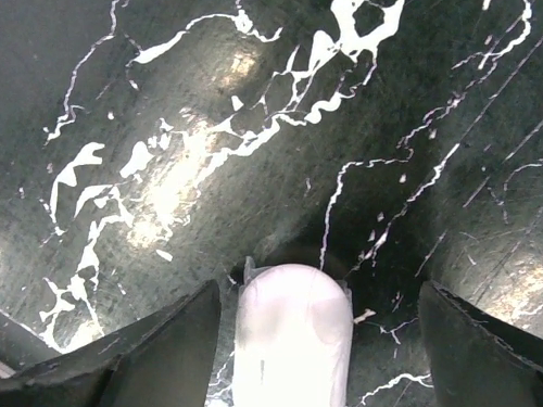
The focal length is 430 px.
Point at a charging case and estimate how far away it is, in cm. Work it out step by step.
Location: (292, 357)
Endpoints: (234, 352), (349, 364)
Apparent span = √((349 - 234)² + (364 - 352)²) = 116 px
Actual span ≈ 3.8 cm
Depth = focal length · actual span / apparent span = 430 · 3.8 / 116 = 14.1 cm
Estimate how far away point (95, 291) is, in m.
0.166
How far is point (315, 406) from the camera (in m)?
0.134
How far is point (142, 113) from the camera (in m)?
0.148
